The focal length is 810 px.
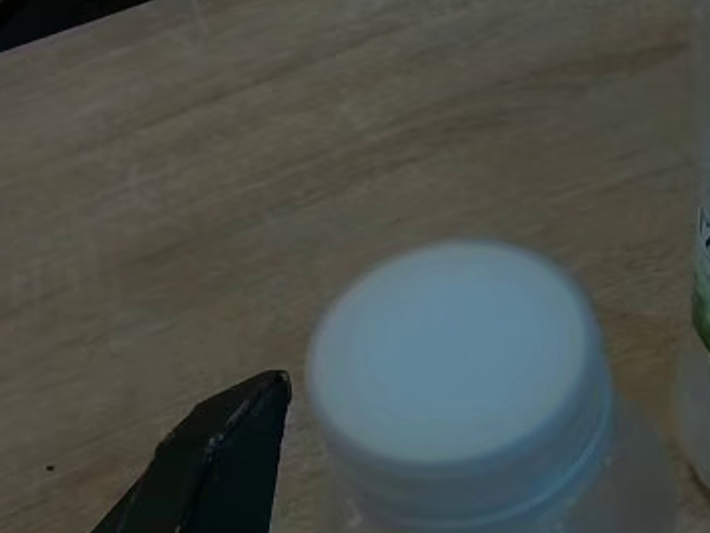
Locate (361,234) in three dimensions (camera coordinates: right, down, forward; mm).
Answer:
(3, -12, 308)

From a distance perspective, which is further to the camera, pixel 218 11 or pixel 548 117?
pixel 218 11

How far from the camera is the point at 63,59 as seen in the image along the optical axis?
1.605ft

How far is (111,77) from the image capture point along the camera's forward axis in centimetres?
45.6

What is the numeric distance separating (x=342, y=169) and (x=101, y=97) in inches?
6.72

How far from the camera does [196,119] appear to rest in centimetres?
40.1

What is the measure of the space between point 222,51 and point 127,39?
7.2cm

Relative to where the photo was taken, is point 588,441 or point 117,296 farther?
point 117,296

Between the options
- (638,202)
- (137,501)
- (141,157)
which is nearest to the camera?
(137,501)

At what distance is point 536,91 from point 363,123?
7.9 cm

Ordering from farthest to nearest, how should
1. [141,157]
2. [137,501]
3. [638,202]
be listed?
1. [141,157]
2. [638,202]
3. [137,501]

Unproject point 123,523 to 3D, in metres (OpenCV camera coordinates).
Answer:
(-0.021, 0.024, 0.076)

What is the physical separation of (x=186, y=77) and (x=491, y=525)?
0.388m

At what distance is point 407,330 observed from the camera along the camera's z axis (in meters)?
0.092

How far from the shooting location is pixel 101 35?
0.499m

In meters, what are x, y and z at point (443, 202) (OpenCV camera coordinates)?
(0.035, -0.025, 0.310)

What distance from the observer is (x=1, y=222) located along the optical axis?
0.380 m

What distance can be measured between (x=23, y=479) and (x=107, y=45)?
29.9cm

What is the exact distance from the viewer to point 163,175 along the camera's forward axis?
373 mm

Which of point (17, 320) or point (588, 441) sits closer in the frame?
point (588, 441)

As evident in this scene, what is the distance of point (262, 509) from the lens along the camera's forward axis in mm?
96

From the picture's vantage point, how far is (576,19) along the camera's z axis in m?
0.386

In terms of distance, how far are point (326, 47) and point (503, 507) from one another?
369 mm
